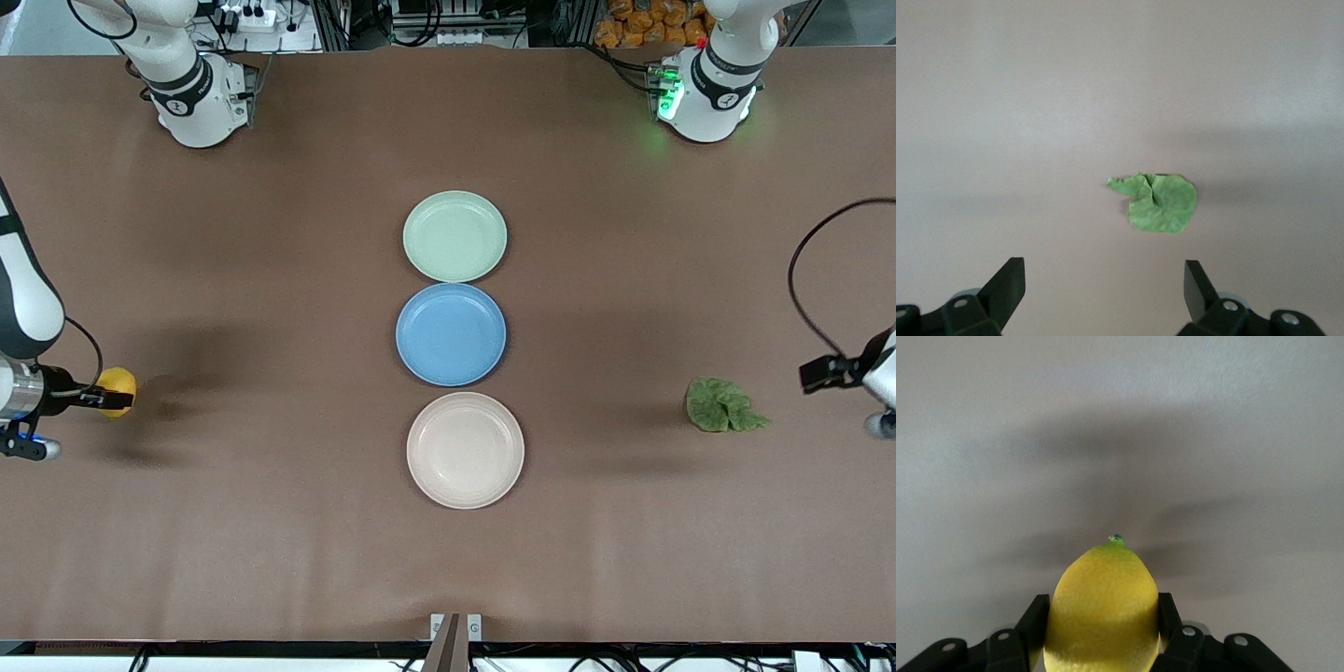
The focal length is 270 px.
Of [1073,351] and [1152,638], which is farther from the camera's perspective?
[1073,351]

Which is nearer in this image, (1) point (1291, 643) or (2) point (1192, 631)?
(2) point (1192, 631)

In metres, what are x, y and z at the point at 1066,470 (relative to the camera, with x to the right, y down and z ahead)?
(-0.039, -0.024, 0.192)

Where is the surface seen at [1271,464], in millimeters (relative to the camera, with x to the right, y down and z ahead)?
(96, -26, 173)

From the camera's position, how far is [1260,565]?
0.196m

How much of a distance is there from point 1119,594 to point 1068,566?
9.7 cm

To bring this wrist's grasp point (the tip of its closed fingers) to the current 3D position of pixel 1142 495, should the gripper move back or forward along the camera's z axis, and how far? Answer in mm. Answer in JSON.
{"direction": "forward", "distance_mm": 27}

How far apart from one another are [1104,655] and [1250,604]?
139 mm

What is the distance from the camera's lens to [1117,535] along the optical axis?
0.170 metres

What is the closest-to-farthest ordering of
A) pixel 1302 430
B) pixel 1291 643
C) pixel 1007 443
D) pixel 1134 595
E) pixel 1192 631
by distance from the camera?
pixel 1192 631
pixel 1134 595
pixel 1302 430
pixel 1007 443
pixel 1291 643

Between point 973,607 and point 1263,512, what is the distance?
0.839 feet

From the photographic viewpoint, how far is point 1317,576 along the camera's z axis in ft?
0.633

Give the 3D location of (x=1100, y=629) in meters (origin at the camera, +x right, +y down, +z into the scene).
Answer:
(-0.010, 0.056, 0.122)

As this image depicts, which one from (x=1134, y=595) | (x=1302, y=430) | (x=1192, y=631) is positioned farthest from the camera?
(x=1302, y=430)

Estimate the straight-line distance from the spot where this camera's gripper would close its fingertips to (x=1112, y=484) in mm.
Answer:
79

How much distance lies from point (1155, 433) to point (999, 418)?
10.8 cm

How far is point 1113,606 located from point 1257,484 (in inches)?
4.82

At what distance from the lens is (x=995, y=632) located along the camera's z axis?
0.371 ft

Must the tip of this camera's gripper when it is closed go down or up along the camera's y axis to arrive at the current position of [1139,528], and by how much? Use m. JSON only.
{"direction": "up", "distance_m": 0.043}

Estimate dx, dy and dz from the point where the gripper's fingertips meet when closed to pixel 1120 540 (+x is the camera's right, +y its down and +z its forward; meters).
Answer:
(0.010, -0.038, 0.000)

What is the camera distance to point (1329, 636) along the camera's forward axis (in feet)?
0.680

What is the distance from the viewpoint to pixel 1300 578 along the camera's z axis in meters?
0.195

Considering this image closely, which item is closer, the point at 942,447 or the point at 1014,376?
the point at 1014,376

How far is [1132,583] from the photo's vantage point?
0.136 m

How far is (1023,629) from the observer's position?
0.387ft

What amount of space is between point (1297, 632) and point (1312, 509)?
0.102 m

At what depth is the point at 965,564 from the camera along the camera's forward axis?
23.1 cm
